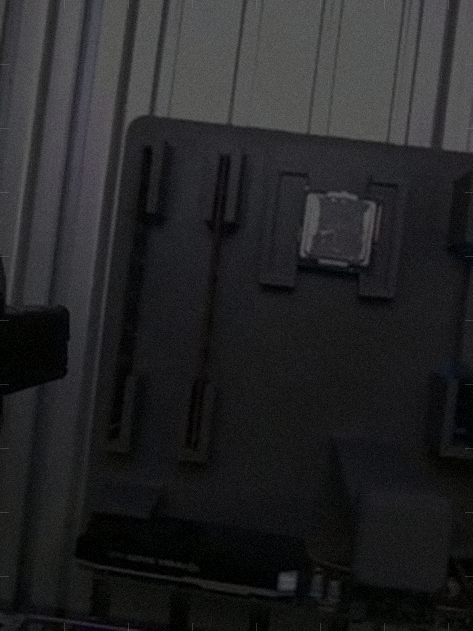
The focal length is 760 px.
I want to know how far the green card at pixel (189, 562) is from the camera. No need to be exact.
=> Approximately 300 mm.
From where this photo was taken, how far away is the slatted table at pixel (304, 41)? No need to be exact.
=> Approximately 368 mm.
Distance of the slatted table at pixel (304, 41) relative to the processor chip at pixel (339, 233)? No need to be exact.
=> Approximately 99 mm.
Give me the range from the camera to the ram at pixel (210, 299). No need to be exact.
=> Approximately 366 mm.
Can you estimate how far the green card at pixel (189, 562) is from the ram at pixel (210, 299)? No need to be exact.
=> Approximately 123 mm.
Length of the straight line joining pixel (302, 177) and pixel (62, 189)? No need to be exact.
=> Approximately 119 mm.
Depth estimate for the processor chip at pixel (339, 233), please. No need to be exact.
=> Approximately 352 mm.
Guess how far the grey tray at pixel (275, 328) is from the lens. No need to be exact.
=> Approximately 366 mm.
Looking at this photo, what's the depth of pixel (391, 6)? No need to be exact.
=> Approximately 365 mm.
